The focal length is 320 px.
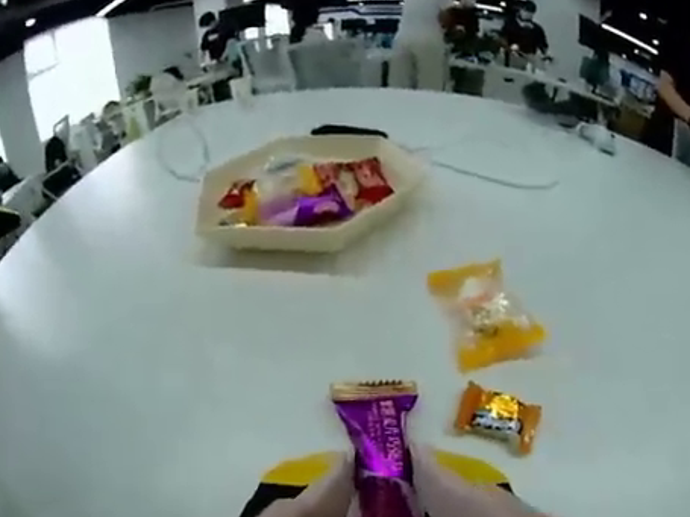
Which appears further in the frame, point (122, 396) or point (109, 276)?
point (109, 276)

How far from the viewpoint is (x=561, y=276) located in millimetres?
203

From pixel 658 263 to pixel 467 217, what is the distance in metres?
0.22

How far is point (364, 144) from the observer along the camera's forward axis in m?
0.35

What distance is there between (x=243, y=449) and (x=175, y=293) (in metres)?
0.14

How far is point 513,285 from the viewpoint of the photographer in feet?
0.65

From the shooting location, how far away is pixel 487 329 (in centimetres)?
16.4

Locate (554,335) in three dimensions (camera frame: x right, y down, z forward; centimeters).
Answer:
(12.8, 4.4, 16.3)

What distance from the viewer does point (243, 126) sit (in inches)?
22.96

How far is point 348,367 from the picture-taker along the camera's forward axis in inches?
6.38

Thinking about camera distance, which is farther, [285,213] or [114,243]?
[114,243]

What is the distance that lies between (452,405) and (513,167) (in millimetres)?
336

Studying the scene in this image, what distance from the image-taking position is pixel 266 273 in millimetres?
227

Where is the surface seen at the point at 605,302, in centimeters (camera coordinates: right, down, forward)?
(19.2, 2.6, 17.9)

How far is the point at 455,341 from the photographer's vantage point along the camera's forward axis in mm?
168

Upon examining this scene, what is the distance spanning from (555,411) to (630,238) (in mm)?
249

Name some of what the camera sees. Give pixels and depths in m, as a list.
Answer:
- small orange wrapped candy (498, 417): 0.122 m

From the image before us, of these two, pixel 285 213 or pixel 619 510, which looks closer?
pixel 619 510
